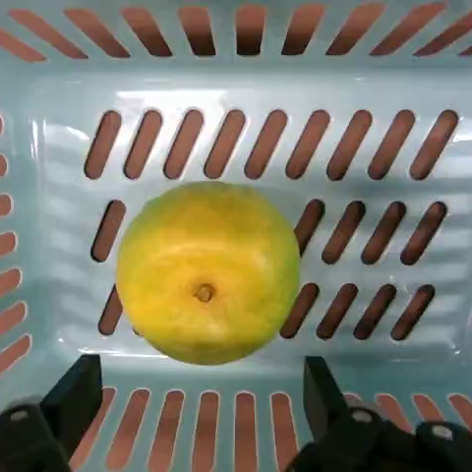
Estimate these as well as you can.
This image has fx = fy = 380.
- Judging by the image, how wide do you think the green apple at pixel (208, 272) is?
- 0.08 m.
